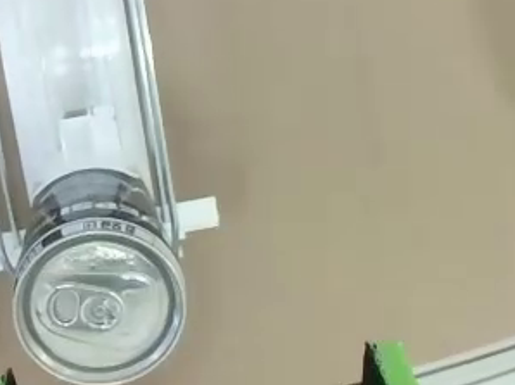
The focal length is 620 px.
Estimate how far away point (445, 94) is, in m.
0.350
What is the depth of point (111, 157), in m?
0.318
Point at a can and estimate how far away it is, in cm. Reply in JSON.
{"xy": [99, 296], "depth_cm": 19.2}
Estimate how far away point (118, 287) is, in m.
0.192
